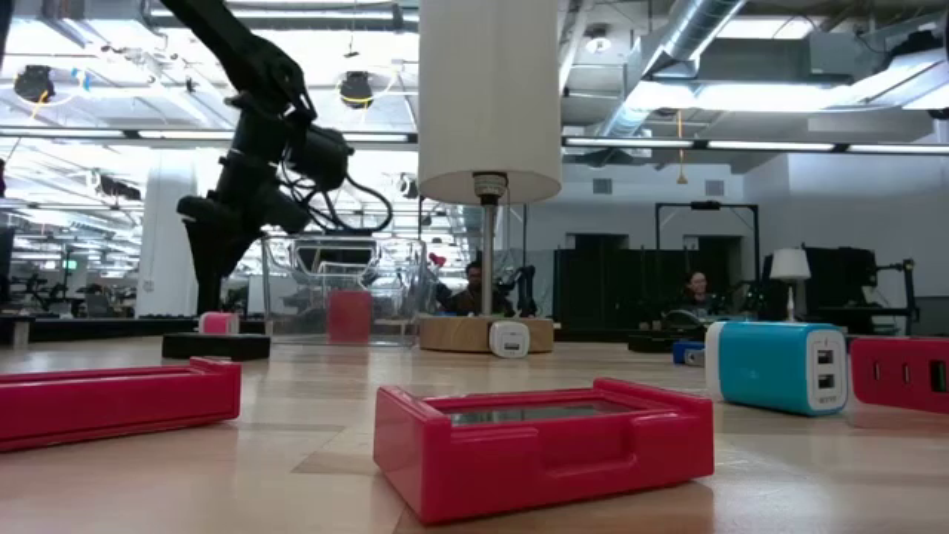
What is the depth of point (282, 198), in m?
0.568
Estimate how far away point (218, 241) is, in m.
0.542
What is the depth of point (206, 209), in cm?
49.3
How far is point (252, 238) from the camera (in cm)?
62.6
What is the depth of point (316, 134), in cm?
61.4
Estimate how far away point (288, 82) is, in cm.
56.8
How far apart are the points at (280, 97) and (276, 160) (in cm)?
7.4
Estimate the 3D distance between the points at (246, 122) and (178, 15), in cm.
13.0
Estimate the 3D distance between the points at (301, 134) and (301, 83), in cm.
5.9
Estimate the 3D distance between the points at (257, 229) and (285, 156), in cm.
10.6
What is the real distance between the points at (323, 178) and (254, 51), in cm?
16.2
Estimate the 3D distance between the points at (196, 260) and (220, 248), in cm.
3.3
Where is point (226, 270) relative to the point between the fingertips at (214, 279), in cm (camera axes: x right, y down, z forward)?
-0.1, -1.1, 3.0
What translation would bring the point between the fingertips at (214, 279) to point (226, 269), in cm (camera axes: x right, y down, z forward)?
-0.1, -1.2, 3.0
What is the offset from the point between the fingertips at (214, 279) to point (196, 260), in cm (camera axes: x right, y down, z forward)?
0.4, -2.3, -4.4
